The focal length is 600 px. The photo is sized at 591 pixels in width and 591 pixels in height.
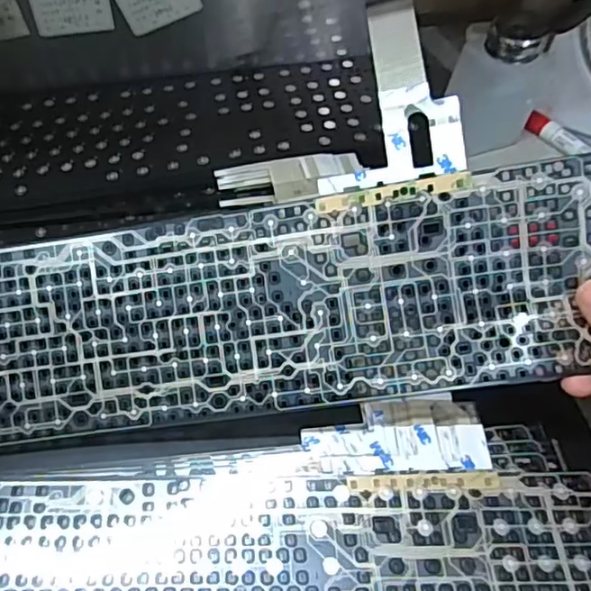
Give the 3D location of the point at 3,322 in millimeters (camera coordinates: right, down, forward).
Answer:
(-181, 17, 347)

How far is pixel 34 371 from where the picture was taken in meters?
0.347

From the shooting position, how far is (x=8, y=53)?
50.5 cm

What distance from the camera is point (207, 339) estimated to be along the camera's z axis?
0.354m

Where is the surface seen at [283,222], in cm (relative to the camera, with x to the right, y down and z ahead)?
(-0.9, -4.2, 35.7)

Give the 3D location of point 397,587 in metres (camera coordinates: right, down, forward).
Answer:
(0.052, 0.156, 0.325)

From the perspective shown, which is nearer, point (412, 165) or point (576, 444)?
point (412, 165)

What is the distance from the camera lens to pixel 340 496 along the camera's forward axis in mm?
346

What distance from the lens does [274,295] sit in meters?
0.357

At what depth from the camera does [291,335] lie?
1.166 feet

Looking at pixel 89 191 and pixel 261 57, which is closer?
pixel 89 191

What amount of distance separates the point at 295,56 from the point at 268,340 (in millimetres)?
309

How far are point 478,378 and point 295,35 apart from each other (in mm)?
349

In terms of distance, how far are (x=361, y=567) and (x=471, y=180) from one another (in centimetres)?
22.1

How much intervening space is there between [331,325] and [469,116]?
0.828ft

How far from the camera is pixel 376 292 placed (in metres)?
0.359

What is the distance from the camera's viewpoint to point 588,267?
0.355 meters

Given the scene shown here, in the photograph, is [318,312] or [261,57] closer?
[318,312]

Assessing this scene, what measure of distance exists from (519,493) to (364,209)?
184mm

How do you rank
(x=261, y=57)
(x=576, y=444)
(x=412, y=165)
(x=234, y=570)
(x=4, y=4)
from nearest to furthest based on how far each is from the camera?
(x=234, y=570)
(x=412, y=165)
(x=576, y=444)
(x=4, y=4)
(x=261, y=57)

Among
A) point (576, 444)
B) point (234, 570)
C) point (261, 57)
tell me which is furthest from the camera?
point (261, 57)

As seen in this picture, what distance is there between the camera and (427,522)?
345mm

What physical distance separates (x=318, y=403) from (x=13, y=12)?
1.247ft
